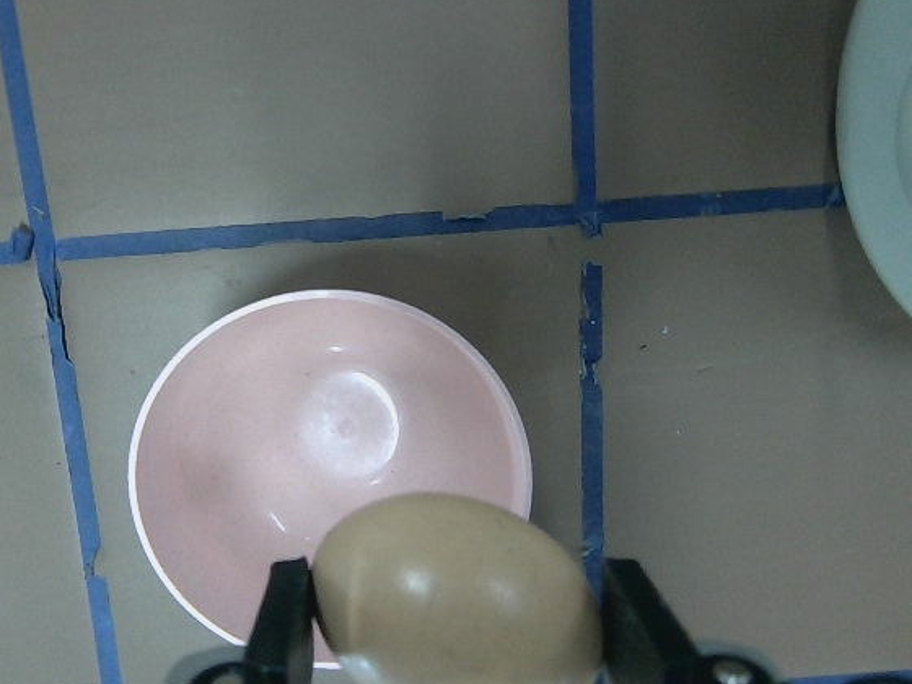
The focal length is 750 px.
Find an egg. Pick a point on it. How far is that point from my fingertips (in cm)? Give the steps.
Where the fingertips would meet: at (453, 602), depth ≈ 16.0 cm
Egg: at (458, 613), depth ≈ 13.3 cm
Forward = object depth - fingertip depth = 13.3 - 16.0 = -2.7 cm
Right of the fingertips ≈ -0.1 cm
Down from the fingertips ≈ -0.8 cm
Total distance = √(forward² + right² + down²) = √((-2.7)² + (-0.1)² + (-0.8)²) = 2.8 cm
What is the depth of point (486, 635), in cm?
13.2
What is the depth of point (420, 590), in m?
0.135
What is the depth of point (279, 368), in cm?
31.7
